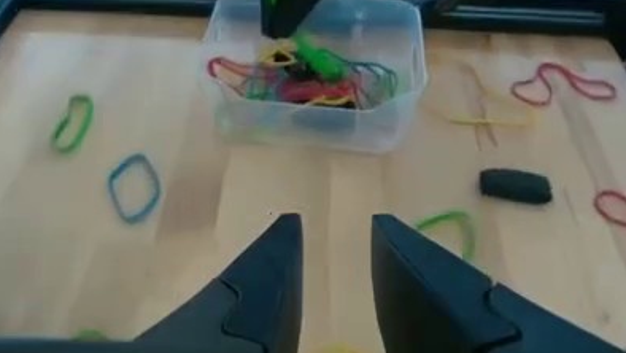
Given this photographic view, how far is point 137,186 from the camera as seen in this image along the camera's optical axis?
1.456ft

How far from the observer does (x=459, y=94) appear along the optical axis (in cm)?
54.2

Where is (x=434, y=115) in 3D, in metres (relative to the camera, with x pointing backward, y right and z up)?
(-0.522, 0.120, 0.062)

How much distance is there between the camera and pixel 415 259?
85 millimetres

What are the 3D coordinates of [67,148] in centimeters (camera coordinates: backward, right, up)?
(-46.6, -23.1, 2.6)

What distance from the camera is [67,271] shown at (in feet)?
1.28

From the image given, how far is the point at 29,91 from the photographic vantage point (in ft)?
1.67

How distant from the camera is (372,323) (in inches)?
15.07

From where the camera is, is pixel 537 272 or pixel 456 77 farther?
pixel 456 77

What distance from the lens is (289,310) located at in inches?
2.91

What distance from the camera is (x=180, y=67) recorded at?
1.792ft

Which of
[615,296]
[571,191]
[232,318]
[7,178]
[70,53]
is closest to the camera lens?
[232,318]

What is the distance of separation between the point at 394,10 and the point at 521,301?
1.672 ft

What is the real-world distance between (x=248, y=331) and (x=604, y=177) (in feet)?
1.65

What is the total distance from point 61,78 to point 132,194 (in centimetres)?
18.5

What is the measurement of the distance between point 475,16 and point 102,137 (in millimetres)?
439

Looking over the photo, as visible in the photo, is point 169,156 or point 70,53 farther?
point 70,53

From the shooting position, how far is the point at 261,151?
0.48 m

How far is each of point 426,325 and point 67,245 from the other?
1.287 feet

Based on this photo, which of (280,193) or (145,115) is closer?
(280,193)

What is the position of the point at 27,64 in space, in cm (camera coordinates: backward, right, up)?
(-53.6, -31.3, 12.3)

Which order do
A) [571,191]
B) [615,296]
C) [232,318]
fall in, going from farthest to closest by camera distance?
[571,191]
[615,296]
[232,318]

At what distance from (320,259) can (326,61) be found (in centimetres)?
21.2
